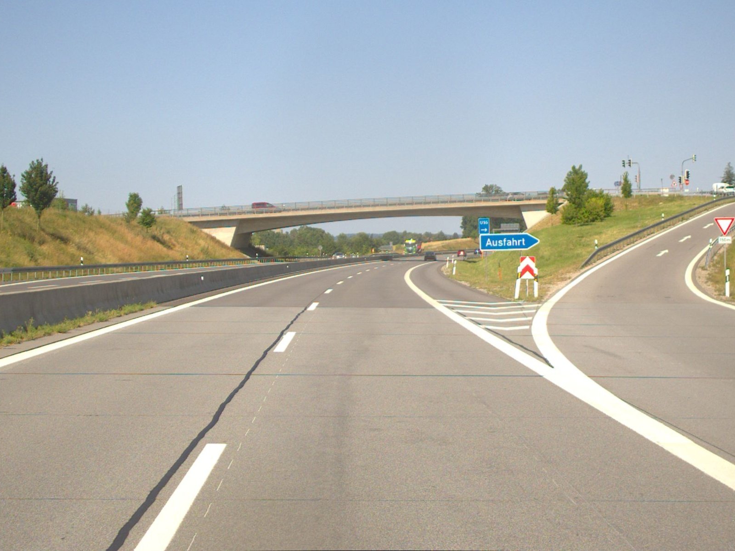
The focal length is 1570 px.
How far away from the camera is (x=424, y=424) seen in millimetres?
13884

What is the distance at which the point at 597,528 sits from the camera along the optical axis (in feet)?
28.7

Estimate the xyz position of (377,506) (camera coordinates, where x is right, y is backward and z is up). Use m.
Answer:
(0.06, -9.40, -1.37)

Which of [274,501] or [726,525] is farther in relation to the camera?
[274,501]

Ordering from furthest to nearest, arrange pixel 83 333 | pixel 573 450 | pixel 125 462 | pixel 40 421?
pixel 83 333
pixel 40 421
pixel 573 450
pixel 125 462

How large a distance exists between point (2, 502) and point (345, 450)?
10.7 feet

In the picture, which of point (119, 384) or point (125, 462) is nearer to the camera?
point (125, 462)

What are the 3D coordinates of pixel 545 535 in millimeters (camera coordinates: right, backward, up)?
(971, -8571, -1406)

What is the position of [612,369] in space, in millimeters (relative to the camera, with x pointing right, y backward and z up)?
(3174, -20416, -1214)

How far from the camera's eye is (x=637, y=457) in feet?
38.5

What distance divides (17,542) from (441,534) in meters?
2.25

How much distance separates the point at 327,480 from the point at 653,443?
131 inches

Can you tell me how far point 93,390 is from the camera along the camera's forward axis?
17.0m

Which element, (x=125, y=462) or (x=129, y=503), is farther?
(x=125, y=462)

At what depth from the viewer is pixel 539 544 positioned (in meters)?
8.24

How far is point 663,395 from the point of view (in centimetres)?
1698

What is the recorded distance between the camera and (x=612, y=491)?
1009 centimetres

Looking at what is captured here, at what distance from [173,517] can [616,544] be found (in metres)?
2.52

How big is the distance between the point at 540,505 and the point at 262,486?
1.80 metres

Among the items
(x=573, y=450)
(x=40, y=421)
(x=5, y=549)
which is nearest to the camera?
(x=5, y=549)

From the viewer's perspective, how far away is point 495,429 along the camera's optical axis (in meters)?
13.6

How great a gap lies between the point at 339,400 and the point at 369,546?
26.1ft

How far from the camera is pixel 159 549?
805 centimetres
